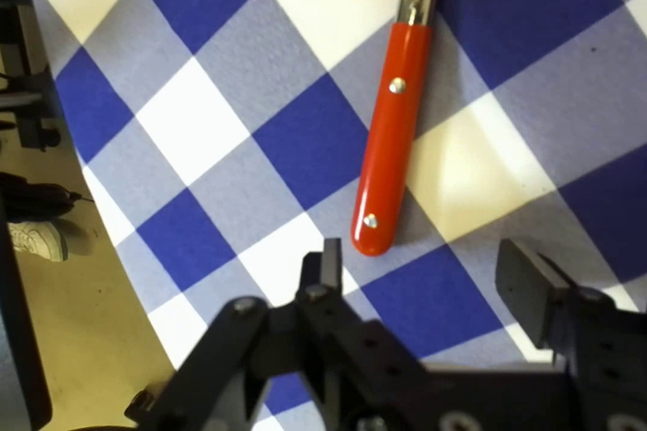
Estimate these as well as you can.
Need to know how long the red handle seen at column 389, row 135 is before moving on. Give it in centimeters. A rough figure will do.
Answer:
9 cm.
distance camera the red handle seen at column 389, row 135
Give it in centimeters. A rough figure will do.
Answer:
16 cm.
